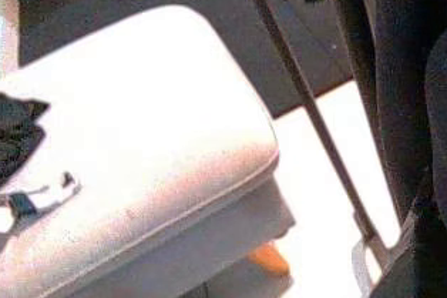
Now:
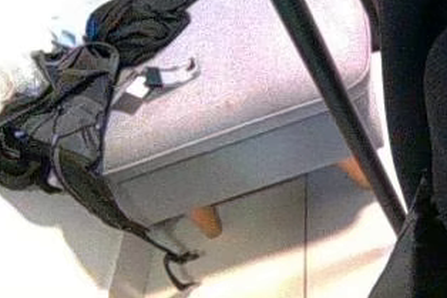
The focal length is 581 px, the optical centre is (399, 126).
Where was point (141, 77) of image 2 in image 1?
out of view
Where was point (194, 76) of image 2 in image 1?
[75, 191]
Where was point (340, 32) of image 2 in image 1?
[239, 111]
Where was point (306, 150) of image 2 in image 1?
[220, 246]
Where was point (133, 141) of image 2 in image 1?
[7, 286]
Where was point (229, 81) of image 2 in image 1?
[124, 187]
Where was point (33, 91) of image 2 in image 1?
out of view
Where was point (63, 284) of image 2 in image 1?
out of view
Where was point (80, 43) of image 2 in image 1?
out of view
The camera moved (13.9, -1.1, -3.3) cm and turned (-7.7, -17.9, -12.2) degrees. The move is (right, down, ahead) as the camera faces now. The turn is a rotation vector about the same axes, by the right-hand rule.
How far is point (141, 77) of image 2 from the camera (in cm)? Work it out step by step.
In image 1: out of view, so can't triangulate
Estimated depth: about 88.9 cm
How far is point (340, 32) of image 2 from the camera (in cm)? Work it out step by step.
In image 1: (239, 111)
Lens distortion: small
Without the rotation = (239, 111) rotated by (7.7, 17.9, 12.2) degrees = (437, 20)
Parallax in x = 437 - 340 = 97 px
Pixels from centre = 437 - 399 = 38 px
Depth = (focal length * move right - pixels from centre * move ahead) / parallax = (581 * 13.9 - 38 * (-3.3)) / 97 = (8075.9 - (-125.4)) / 97 = 8201.3 / 97 = 84.5 cm
